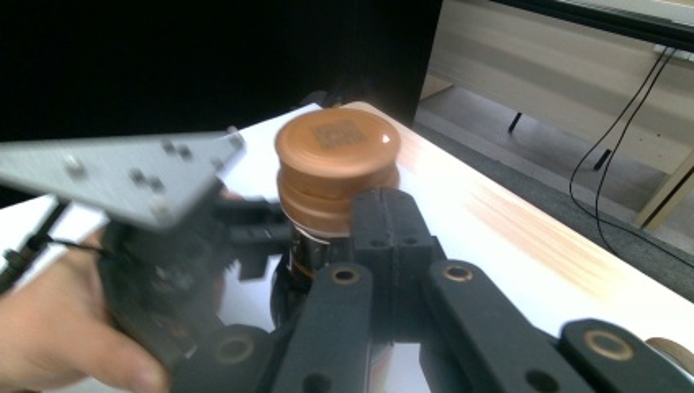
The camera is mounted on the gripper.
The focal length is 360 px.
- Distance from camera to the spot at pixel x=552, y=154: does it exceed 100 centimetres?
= Yes
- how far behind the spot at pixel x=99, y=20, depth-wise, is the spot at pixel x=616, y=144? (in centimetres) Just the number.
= 52.3
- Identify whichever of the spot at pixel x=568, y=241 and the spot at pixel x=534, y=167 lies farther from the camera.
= spot at pixel x=534, y=167
